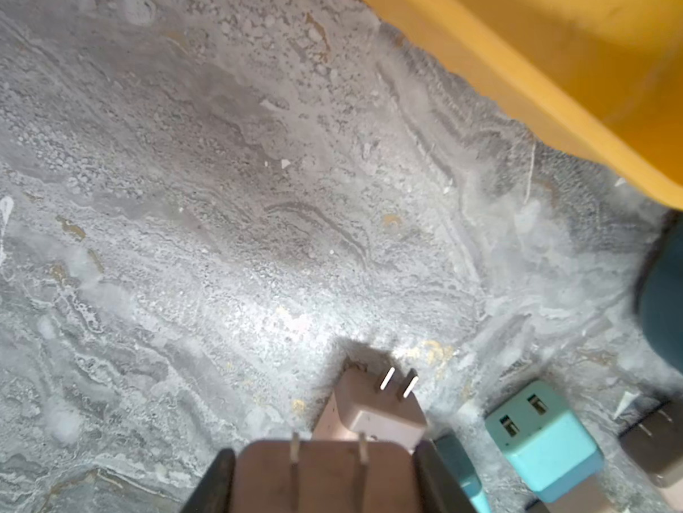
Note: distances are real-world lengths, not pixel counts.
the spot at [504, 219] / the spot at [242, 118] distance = 123 mm
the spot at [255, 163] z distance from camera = 151 mm
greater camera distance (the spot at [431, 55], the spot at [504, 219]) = The spot at [504, 219]
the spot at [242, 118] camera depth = 144 mm
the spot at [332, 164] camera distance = 156 mm
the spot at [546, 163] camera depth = 172 mm
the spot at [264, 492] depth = 77 mm
